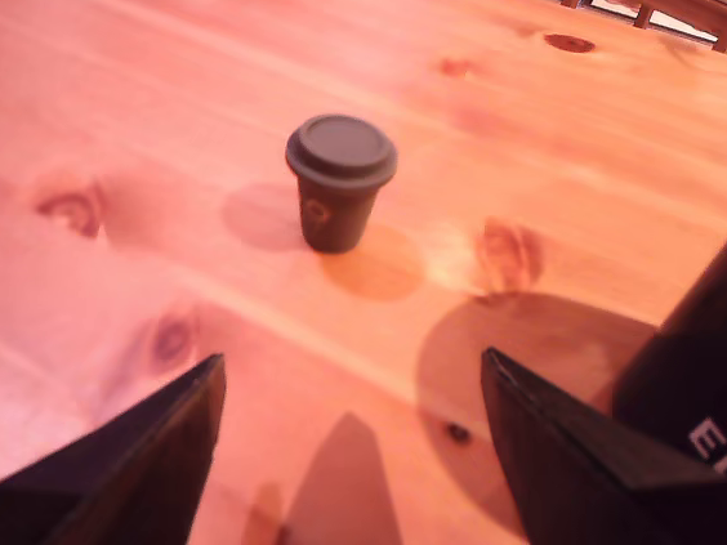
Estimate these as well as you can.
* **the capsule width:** 33 millimeters
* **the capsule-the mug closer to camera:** the mug
